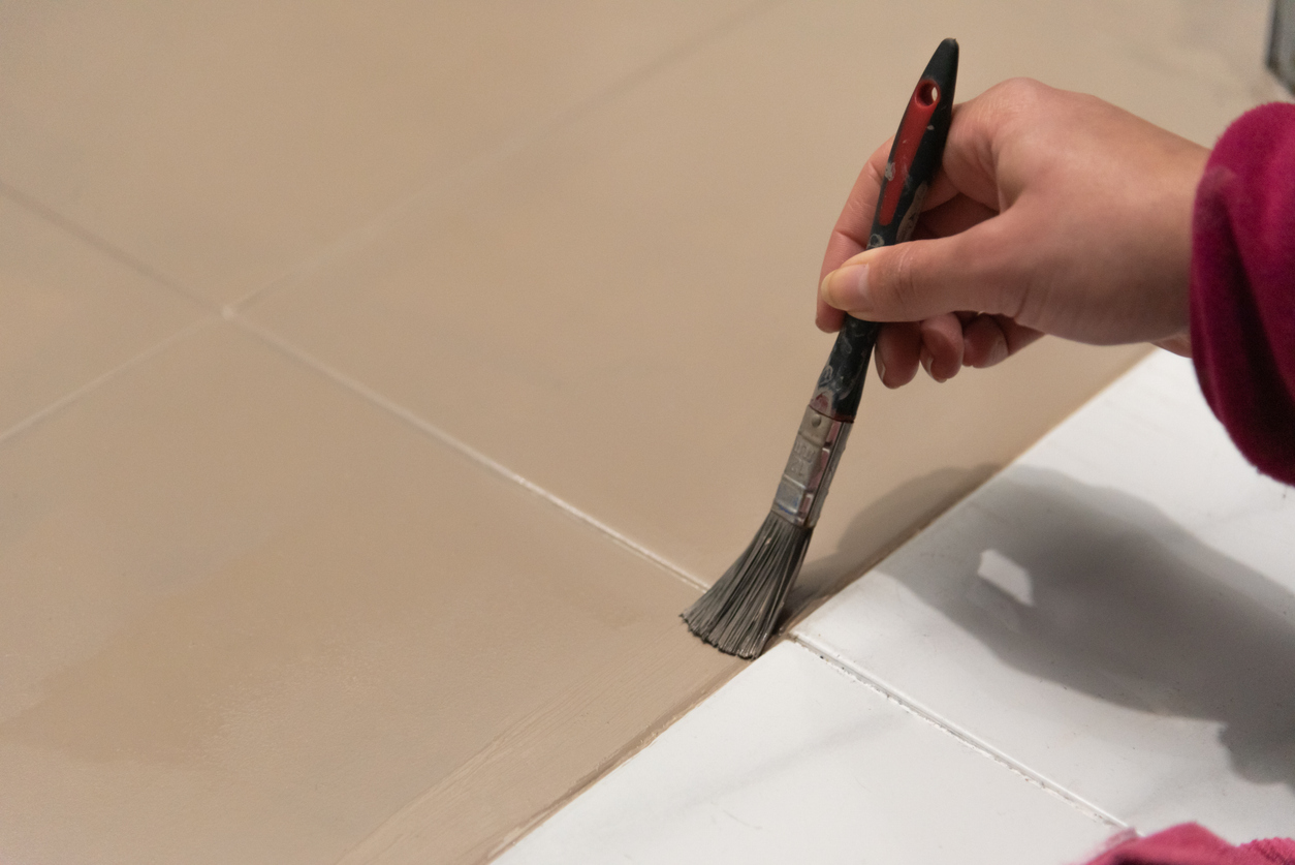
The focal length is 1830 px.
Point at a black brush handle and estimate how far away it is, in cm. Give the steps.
Location: (892, 220)
Endpoints: (830, 415), (952, 39)
Size in the image = √((952 − 830)² + (415 − 39)²) = 395 px
Physical size ≈ 12.8 cm
Depth = focal length × physical size / size in the image = 1830 × 12.8 / 395 = 59.3 cm
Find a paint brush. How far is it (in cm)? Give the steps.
Location: (832, 392)
Endpoints: (734, 651), (957, 44)
Size in the image = √((957 − 734)² + (651 − 44)²) = 647 px
Physical size ≈ 21.8 cm
Depth = focal length × physical size / size in the image = 1830 × 21.8 / 647 = 61.7 cm
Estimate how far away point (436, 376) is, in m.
0.731
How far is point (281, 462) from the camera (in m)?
0.692
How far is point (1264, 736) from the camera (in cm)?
59.7
